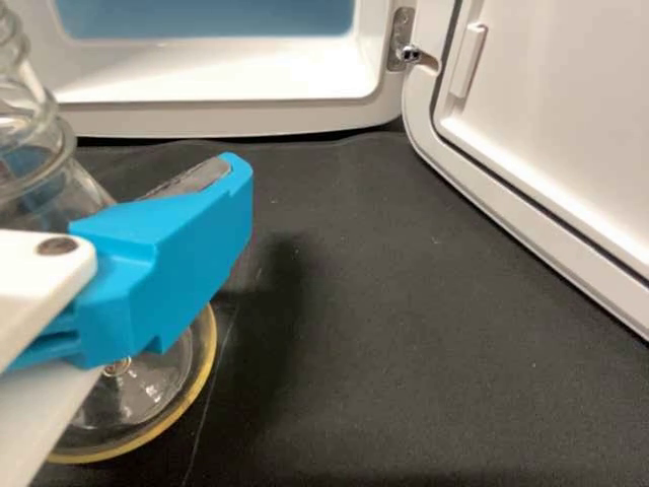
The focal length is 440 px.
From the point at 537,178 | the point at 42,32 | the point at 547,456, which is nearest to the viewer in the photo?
the point at 547,456

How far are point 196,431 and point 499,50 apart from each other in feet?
0.734

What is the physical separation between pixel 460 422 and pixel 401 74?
0.693ft

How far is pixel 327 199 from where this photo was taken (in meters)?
0.276

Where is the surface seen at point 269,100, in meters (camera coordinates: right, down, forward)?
(-0.038, -0.095, 0.298)

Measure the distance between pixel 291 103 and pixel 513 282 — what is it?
0.181 meters

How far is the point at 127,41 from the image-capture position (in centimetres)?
34.2

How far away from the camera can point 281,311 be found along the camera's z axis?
0.220m

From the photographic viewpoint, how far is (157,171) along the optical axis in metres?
0.290

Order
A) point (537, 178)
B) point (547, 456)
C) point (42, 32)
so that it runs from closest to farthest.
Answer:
1. point (547, 456)
2. point (537, 178)
3. point (42, 32)

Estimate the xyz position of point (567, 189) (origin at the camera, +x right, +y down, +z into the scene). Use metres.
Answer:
(0.117, -0.026, 0.215)

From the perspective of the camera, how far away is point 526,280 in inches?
9.28

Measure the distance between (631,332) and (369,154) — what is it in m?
0.180

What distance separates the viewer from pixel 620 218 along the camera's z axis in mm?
198

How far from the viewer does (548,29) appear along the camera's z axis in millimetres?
197

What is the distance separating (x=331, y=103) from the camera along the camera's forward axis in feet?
0.990

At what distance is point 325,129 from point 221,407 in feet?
0.663

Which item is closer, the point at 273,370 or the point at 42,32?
the point at 273,370

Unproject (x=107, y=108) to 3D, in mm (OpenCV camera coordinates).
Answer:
(-143, -89, 294)

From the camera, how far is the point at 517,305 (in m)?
0.224

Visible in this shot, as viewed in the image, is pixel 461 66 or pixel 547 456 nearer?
pixel 547 456

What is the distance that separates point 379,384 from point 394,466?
3.4cm

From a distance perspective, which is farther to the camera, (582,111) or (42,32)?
(42,32)
